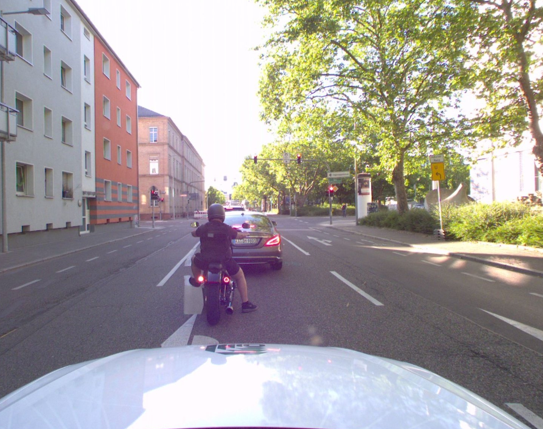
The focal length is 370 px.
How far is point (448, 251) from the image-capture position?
41.0ft

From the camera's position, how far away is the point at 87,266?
32.0ft

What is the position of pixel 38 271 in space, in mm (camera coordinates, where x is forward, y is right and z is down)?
(9137, -6265, 1497)

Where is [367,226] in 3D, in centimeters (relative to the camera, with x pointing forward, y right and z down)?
(2538, 618, 74)

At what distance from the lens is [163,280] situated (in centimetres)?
764

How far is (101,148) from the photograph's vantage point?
21973mm

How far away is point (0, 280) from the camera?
7.82 meters

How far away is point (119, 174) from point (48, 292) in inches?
813

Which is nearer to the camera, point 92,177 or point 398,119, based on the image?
point 398,119

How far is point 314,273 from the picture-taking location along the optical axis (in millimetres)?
8601

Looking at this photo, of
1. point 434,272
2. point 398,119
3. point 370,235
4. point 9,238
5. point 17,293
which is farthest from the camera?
point 370,235

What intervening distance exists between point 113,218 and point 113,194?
5.24 ft

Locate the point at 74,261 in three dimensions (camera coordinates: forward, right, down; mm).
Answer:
(10809, -6203, 1449)

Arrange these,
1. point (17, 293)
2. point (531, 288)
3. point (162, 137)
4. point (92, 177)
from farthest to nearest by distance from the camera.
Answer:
point (162, 137)
point (92, 177)
point (531, 288)
point (17, 293)

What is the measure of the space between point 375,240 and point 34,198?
15098mm

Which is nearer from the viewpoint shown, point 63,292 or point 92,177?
point 63,292

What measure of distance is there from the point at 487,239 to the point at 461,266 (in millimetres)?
4672

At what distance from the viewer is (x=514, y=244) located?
1259cm

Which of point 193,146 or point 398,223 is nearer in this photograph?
point 398,223

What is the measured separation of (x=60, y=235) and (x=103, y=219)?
5324 millimetres

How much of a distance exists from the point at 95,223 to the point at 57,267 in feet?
41.0

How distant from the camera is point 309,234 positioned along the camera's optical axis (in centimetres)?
2058

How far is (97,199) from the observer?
21303mm
